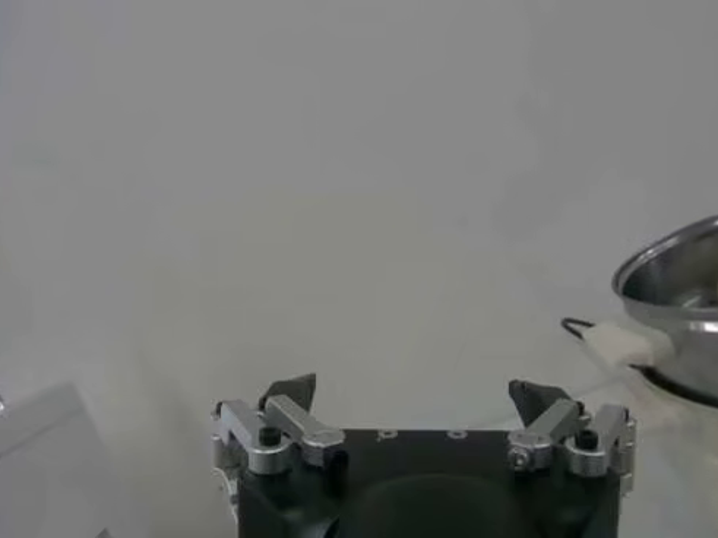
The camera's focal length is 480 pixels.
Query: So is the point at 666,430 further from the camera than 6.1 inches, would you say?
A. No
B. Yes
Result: B. Yes
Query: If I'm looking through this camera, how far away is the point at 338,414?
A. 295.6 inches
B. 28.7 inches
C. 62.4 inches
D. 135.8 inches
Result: B. 28.7 inches
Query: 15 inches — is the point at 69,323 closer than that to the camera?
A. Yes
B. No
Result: B. No
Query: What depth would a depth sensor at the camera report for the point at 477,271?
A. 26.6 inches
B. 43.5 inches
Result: A. 26.6 inches
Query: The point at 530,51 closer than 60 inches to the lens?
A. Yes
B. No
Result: A. Yes
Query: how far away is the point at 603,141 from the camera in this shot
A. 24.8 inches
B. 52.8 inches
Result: A. 24.8 inches
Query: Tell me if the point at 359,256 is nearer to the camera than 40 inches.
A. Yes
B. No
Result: A. Yes
